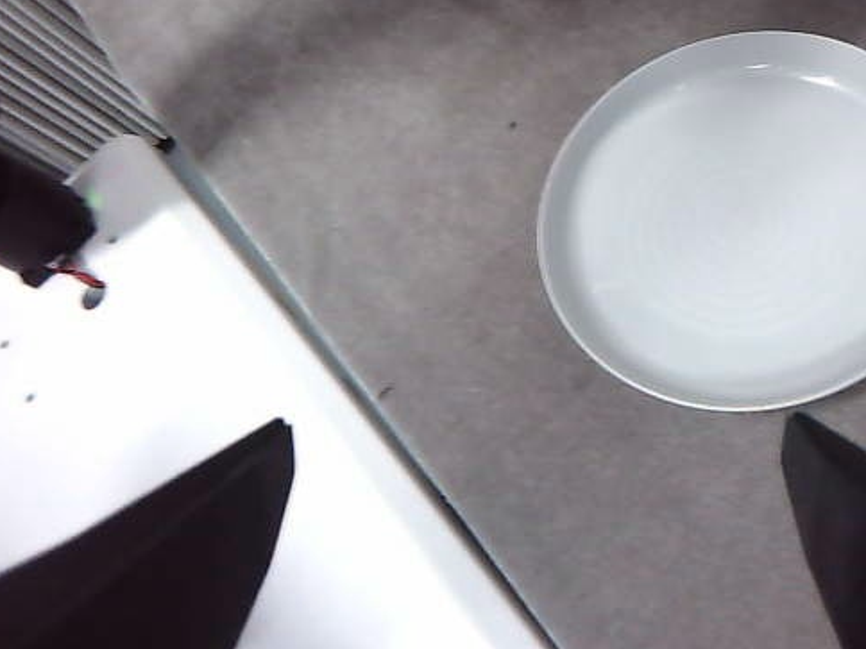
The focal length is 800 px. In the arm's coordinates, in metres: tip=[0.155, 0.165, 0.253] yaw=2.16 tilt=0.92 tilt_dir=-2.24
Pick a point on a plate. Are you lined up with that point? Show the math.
Plate: at (752, 231)
Where the gripper would land if lowered vertically: (758, 588)
Offset right in the picture ≈ 0.017 m
Offset up in the picture ≈ 0.148 m
Picture right, in the arm's axes = (cos(yaw), sin(yaw)) = (cos(2.16), sin(2.16)) = (-0.556, 0.831)
Picture up, in the arm's axes = (-sin(yaw), cos(yaw)) = (-0.831, -0.556)
Move = offset right × picture right + offset up × picture up = 0.017 × (-0.556, 0.831) + 0.148 × (-0.831, -0.556) = (-0.132, -0.068) m
Target = tip + move = (0.155, 0.165) + (-0.132, -0.068) = (0.023, 0.097) m
Length of the move = √((-0.132)² + (-0.068)²) = 0.148 m
Lined up (within 0.02 m)? 0.148 ≥ 0.02, so no
